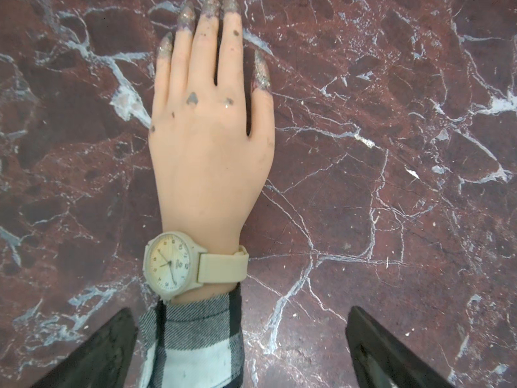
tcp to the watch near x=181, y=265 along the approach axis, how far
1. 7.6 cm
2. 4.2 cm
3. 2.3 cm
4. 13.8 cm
3

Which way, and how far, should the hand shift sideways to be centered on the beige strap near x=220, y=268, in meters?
0.010 m to the left

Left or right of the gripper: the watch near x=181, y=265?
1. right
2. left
2

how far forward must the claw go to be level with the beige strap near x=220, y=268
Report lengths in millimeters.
26 mm

